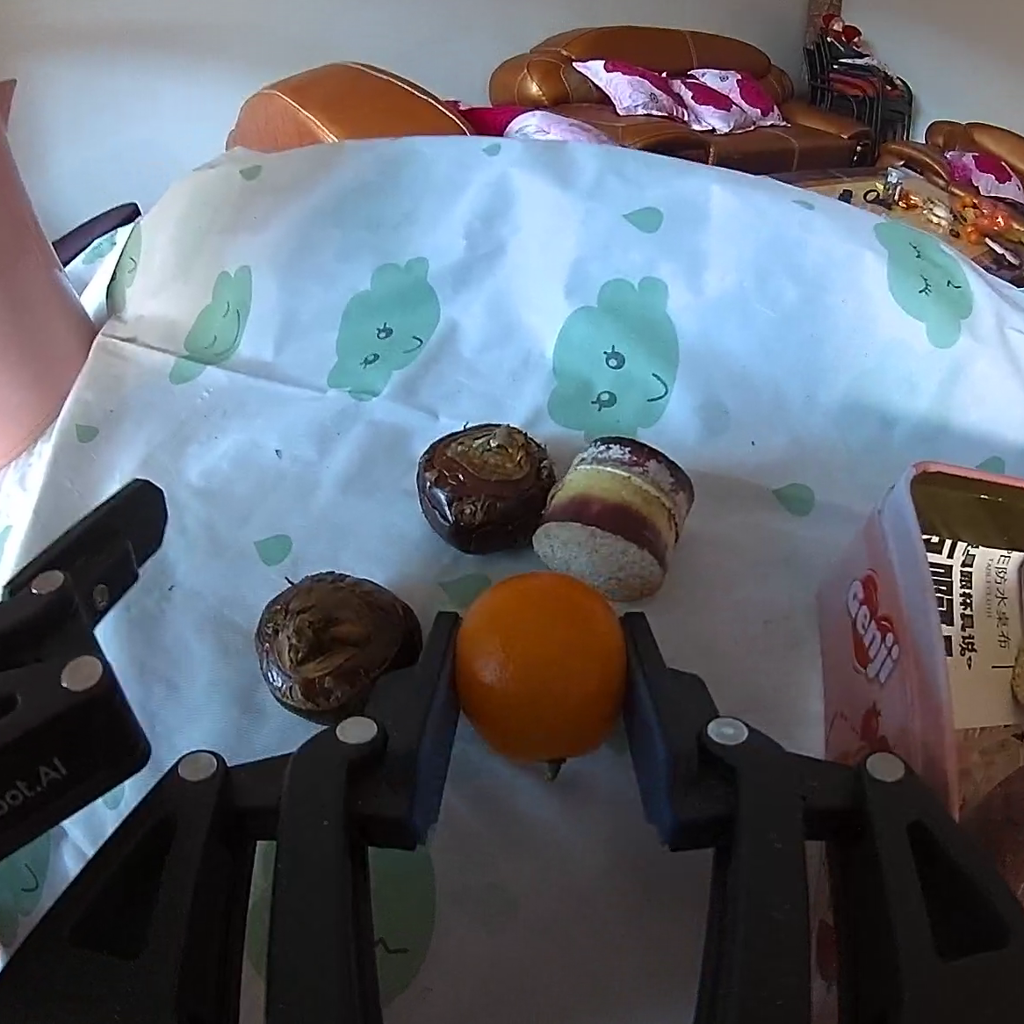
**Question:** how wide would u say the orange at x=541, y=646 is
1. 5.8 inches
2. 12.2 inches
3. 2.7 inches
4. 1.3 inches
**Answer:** 4.

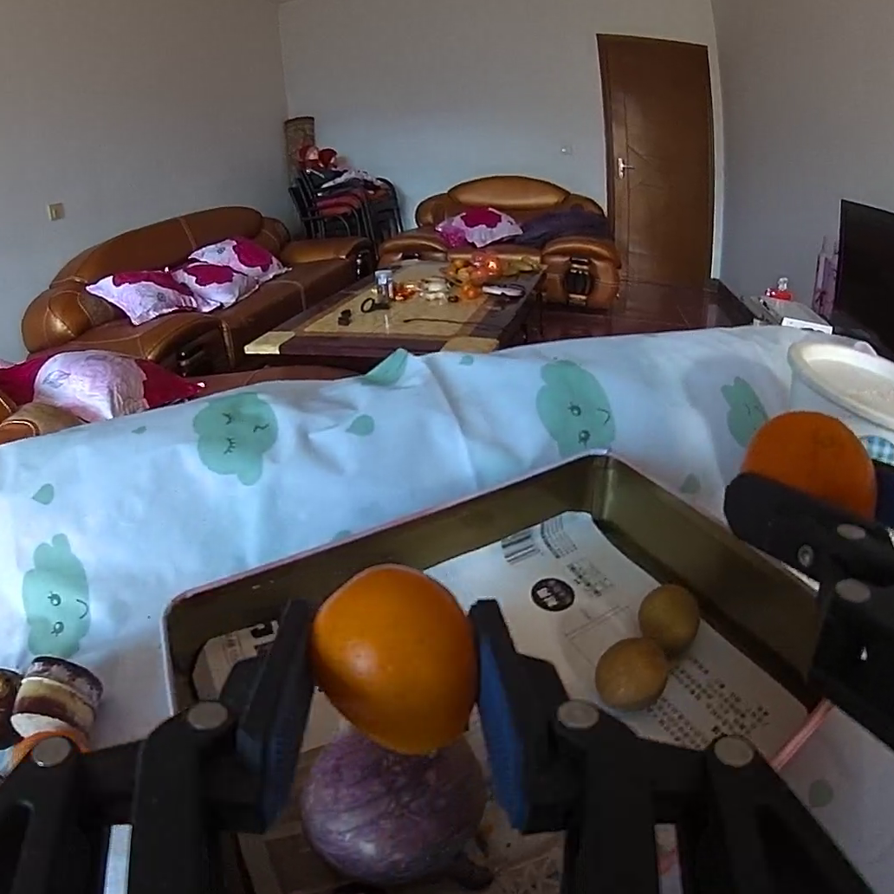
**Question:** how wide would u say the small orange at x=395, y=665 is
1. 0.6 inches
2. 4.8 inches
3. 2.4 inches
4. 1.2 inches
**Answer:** 4.

